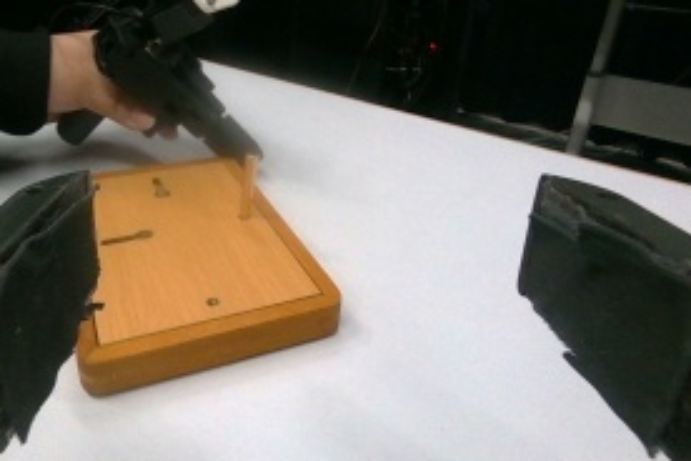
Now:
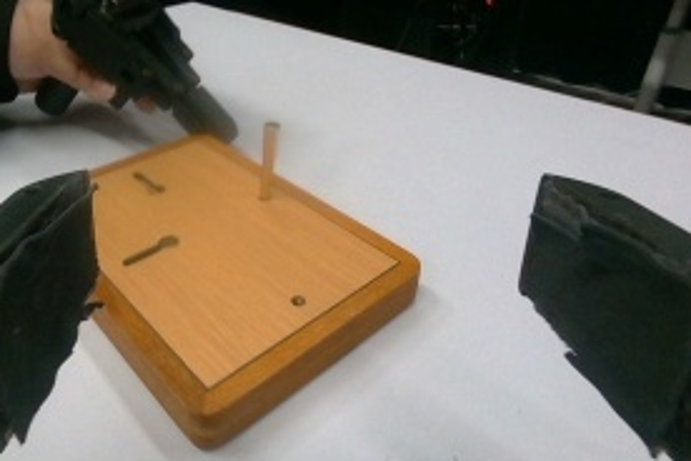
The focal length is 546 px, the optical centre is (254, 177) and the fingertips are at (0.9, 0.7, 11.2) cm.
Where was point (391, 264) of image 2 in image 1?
[313, 292]
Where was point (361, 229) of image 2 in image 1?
[306, 257]
